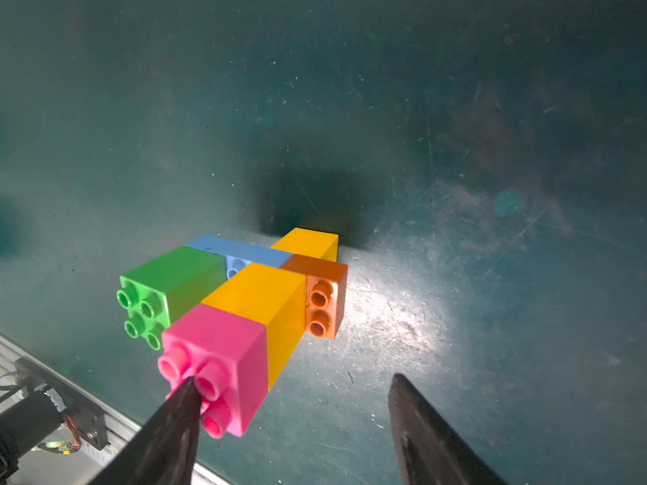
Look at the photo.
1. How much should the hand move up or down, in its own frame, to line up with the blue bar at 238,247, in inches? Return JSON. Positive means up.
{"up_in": 0.6}
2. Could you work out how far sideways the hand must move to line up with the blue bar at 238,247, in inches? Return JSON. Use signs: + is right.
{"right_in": -1.1}
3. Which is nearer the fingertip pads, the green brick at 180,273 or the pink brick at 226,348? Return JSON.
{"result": "pink brick"}
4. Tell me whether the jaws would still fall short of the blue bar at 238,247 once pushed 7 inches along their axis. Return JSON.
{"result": false}
